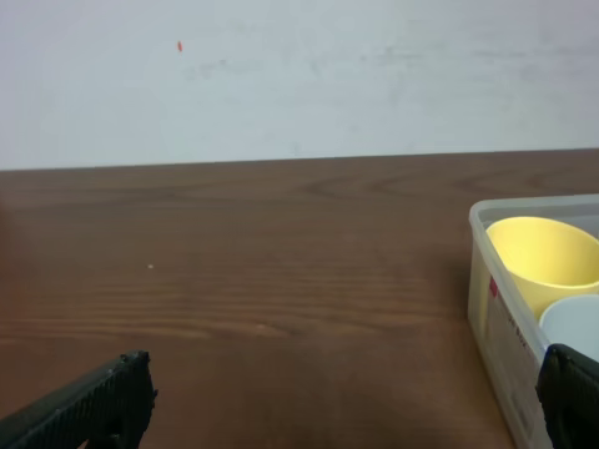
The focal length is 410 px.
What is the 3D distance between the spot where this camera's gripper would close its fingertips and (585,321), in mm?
195

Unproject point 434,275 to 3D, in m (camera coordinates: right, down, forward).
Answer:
(0.129, 0.048, 0.373)

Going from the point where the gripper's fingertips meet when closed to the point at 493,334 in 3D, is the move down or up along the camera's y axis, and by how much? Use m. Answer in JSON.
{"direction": "down", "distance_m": 0.035}

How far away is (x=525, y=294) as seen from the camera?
9.04 inches

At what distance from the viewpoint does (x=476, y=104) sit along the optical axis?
1.789ft

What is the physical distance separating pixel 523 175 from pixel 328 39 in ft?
1.051

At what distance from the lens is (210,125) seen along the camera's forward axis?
23.48 inches

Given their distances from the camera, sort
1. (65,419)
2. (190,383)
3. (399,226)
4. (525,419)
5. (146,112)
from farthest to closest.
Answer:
(146,112) > (399,226) > (190,383) > (525,419) > (65,419)

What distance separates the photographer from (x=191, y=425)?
269 millimetres

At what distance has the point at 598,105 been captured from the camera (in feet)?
1.752

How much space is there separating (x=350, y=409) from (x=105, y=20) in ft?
1.777

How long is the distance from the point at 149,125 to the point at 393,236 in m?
0.390

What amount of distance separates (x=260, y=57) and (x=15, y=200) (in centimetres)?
37.1

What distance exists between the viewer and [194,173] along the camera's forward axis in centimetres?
60.7

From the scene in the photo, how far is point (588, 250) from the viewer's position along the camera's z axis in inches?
9.63

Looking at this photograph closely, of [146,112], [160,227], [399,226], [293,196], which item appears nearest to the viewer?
[399,226]

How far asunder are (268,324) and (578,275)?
23.1 centimetres

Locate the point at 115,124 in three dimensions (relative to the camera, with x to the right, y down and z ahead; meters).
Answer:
(-0.259, -0.143, 0.608)

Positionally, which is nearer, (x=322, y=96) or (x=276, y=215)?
(x=276, y=215)

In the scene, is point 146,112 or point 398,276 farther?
point 146,112

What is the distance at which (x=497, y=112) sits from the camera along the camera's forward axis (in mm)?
549

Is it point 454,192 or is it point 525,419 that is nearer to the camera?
point 525,419

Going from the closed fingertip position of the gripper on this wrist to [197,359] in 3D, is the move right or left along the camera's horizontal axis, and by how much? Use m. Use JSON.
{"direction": "left", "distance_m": 0.085}

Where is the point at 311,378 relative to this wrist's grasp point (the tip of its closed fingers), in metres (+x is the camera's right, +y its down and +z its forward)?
(0.000, 0.075, 0.196)

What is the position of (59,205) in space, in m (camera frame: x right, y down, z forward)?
(-0.303, -0.024, 0.548)

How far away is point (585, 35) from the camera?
490mm

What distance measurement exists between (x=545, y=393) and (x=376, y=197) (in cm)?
42.9
